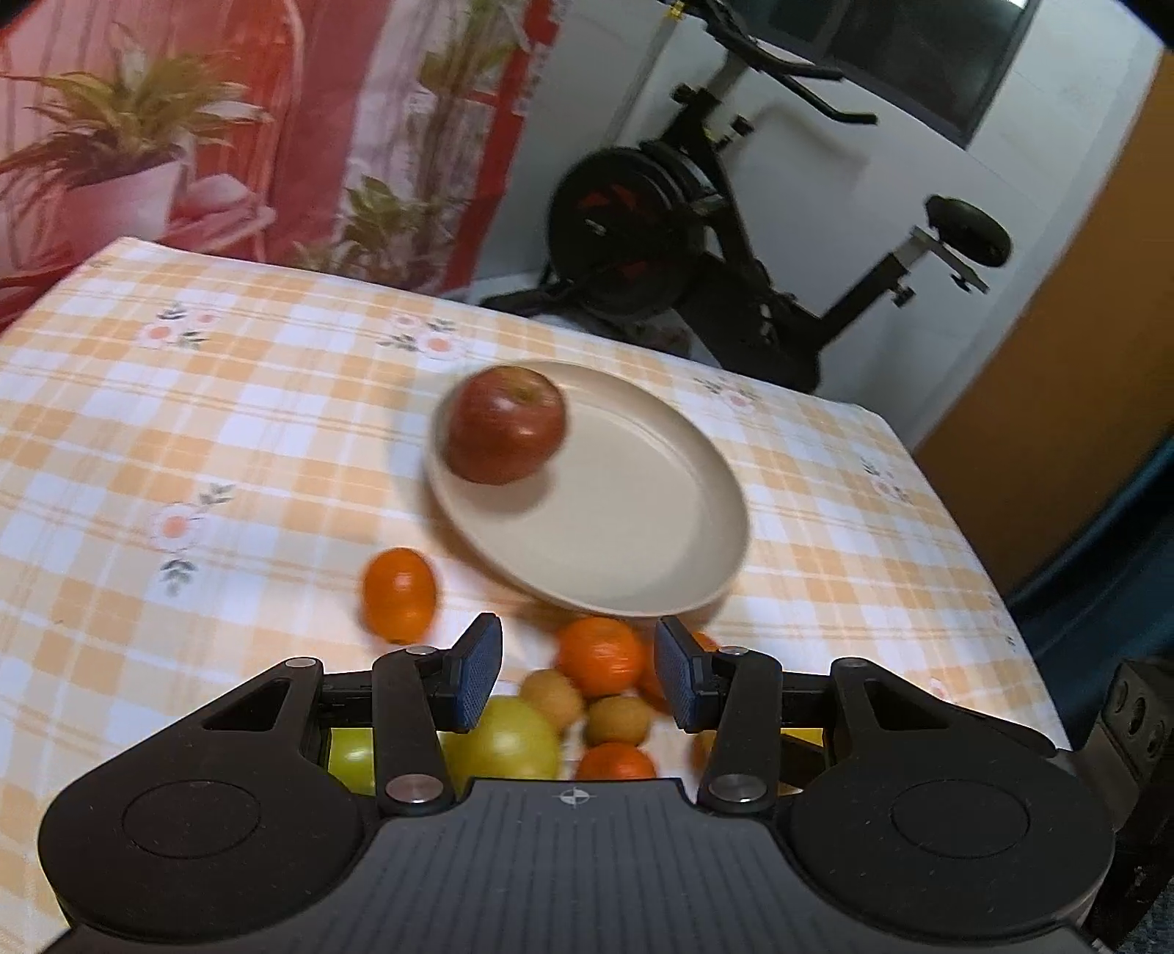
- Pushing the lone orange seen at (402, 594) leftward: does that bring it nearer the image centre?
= no
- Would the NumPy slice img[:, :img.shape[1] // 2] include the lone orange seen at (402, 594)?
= yes
